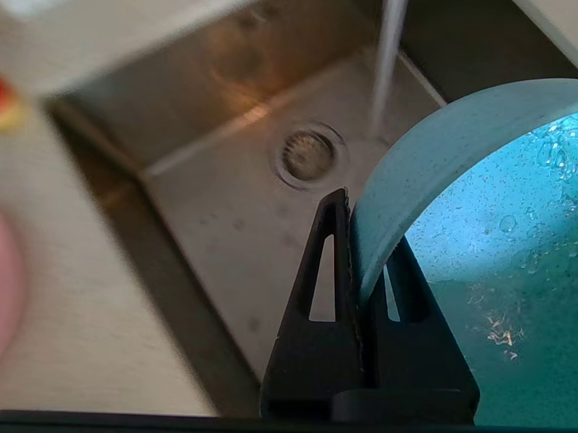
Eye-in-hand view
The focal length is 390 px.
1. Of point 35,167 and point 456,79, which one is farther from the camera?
point 456,79
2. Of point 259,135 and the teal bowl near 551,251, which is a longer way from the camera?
point 259,135
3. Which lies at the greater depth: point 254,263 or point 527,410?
point 254,263
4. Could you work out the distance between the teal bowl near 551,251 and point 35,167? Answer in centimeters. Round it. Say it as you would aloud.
forty-two centimetres
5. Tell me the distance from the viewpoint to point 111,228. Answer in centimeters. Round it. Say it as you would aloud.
thirty-seven centimetres
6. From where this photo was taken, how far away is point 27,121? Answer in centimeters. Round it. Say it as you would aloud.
thirty-nine centimetres
